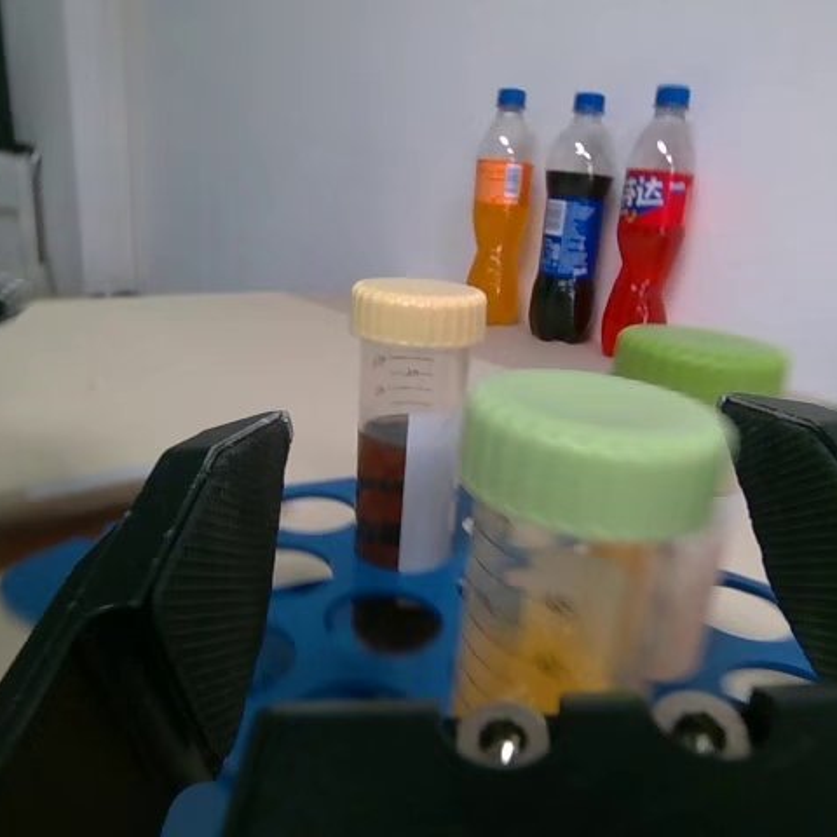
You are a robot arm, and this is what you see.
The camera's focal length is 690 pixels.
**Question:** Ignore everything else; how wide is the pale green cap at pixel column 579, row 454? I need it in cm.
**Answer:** 3.2 cm

